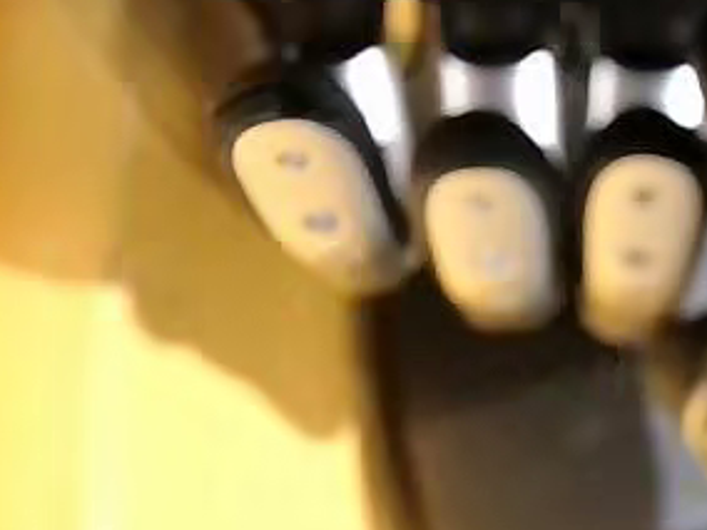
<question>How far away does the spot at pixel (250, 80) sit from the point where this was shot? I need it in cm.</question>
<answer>9.3</answer>
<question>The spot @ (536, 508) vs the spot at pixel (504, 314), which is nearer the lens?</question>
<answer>spot at pixel (504, 314)</answer>
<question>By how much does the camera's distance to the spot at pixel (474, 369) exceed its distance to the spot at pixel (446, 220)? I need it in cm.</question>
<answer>3.5</answer>
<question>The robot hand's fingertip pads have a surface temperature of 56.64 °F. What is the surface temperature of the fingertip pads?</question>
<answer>The fingertip pads have a surface temperature of 56.64 °F.</answer>
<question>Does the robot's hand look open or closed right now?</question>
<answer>It's hard to say for sure, because only some of the fingers are in view and the picture is blurry.</answer>
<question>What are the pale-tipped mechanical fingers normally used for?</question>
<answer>They are normally used for gripping and handling objects.</answer>
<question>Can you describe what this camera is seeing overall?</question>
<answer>This is a blurry close-up of robotic fingers with pale, rounded tips and black and shiny silvery parts, reaching in from the top and right. Below them is a dark, greyish-brown shape. To the left is a warm yellow surface with a brownish shadow across it.</answer>
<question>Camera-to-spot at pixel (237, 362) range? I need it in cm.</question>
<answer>12.4</answer>
